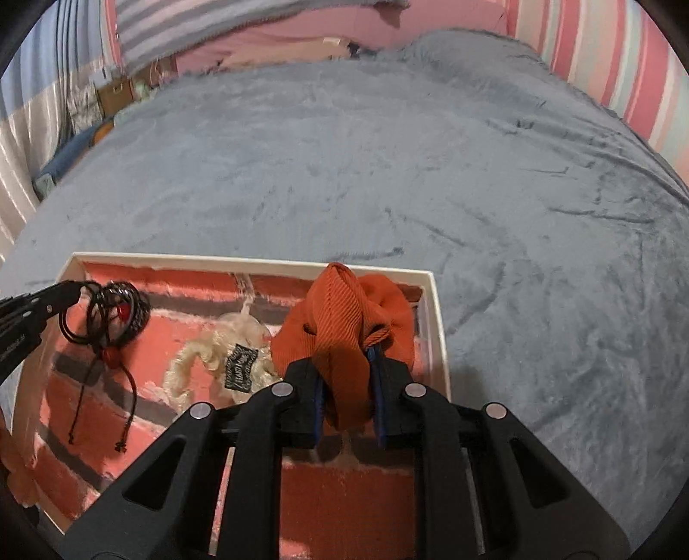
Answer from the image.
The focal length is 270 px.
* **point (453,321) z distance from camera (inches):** 6.6
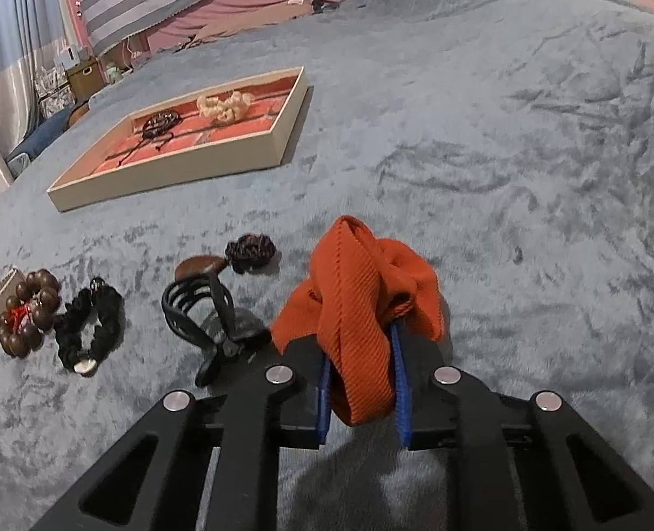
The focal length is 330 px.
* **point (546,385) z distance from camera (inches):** 4.5
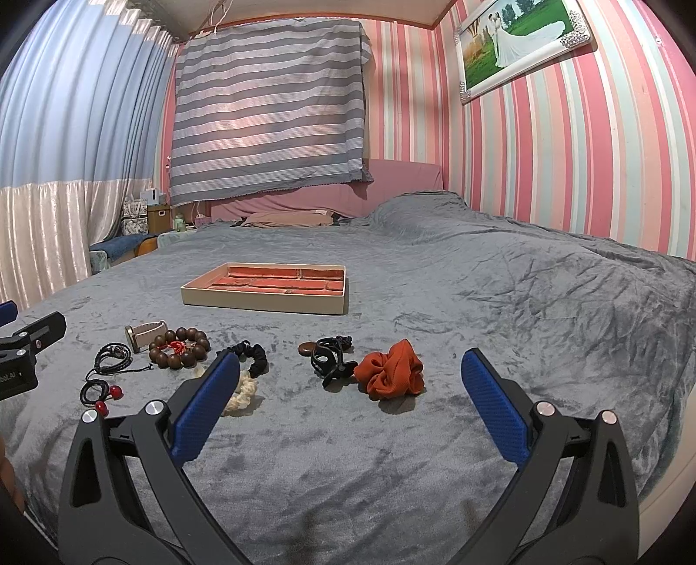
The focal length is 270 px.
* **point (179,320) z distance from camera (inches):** 16.0
